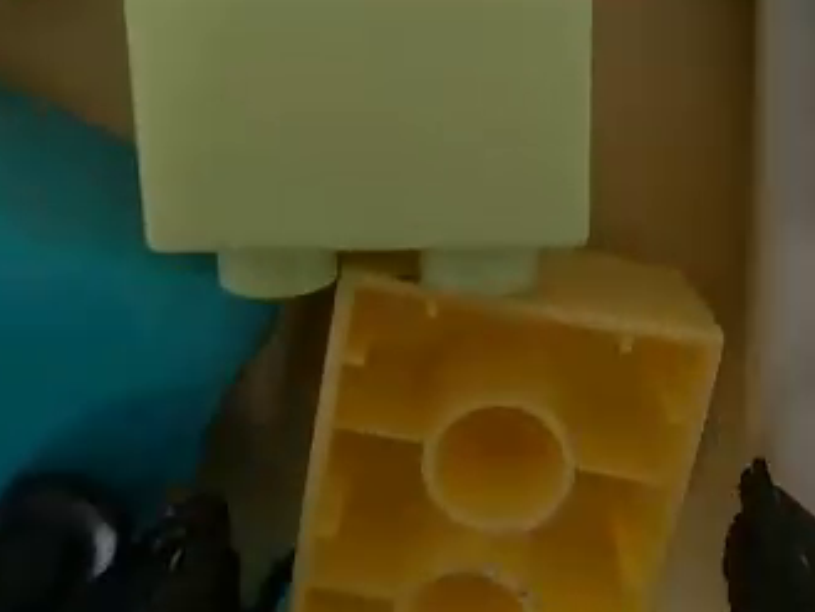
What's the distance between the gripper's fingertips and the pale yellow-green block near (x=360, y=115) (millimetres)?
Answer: 49 millimetres
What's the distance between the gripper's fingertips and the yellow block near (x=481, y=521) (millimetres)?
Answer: 15 millimetres
